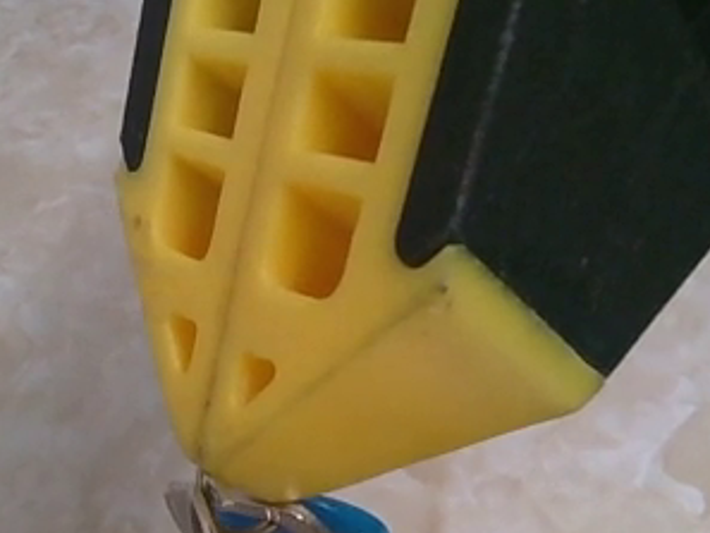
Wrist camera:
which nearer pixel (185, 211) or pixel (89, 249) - Pixel (185, 211)
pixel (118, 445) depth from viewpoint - 35.7cm
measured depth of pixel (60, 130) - 53.2cm
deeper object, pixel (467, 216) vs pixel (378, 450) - Pixel (378, 450)
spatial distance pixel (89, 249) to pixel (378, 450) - 37.5cm
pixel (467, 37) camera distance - 7.8cm
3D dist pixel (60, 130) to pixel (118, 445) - 24.2cm
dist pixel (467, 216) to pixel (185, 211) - 4.0cm
